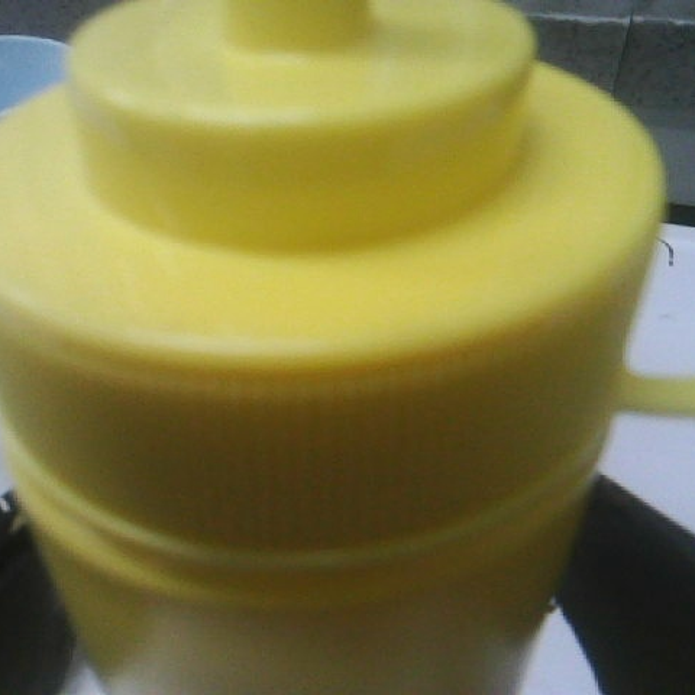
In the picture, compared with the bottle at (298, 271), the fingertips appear lower.
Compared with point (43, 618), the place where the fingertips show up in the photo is higher.
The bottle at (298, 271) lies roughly 5 cm from the fingertips.
